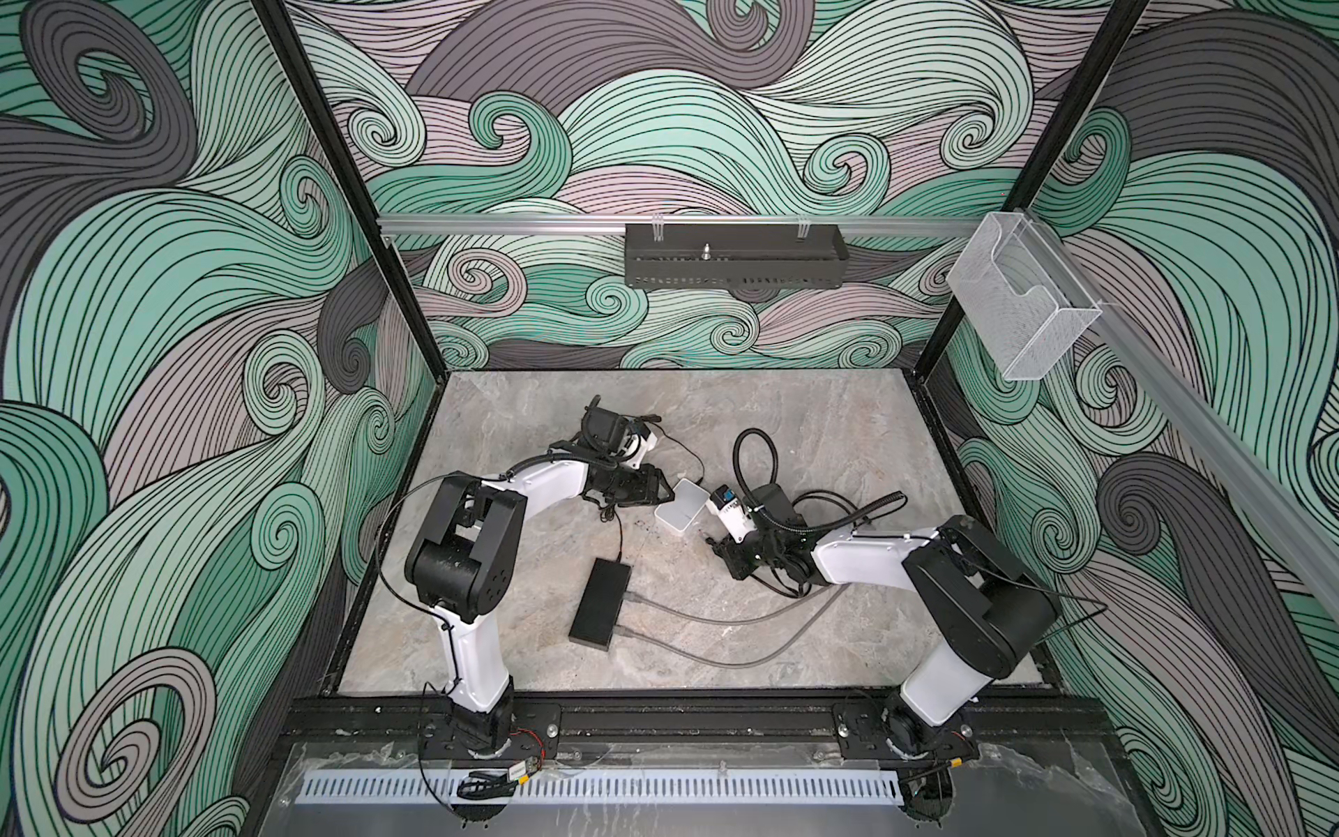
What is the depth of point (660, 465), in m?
1.073
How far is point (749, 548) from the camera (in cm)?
82.2
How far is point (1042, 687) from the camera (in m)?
0.814
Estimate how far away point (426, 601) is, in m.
0.530
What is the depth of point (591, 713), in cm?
77.5
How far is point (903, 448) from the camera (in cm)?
110.7
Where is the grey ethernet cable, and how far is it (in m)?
(634, 597), 0.873 m
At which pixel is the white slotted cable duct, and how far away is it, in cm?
(315, 786), 70.4 cm
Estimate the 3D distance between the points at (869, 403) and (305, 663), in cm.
119.8
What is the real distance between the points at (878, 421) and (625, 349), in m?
0.615
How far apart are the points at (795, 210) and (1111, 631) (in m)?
0.861
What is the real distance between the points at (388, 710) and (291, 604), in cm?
22.0
